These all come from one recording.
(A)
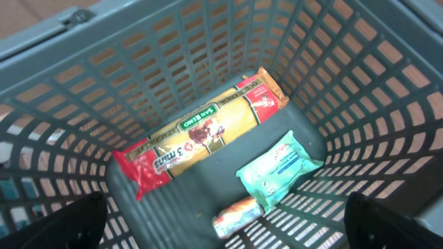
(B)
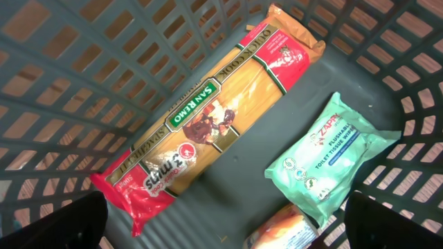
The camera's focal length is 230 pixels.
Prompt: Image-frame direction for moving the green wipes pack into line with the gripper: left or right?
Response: left

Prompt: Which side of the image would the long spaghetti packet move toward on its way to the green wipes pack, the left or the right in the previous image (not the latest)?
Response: right

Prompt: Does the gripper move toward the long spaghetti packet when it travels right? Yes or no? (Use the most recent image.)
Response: yes

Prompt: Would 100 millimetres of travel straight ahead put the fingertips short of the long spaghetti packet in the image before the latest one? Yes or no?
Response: yes

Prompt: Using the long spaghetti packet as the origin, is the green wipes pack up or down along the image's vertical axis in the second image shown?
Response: down

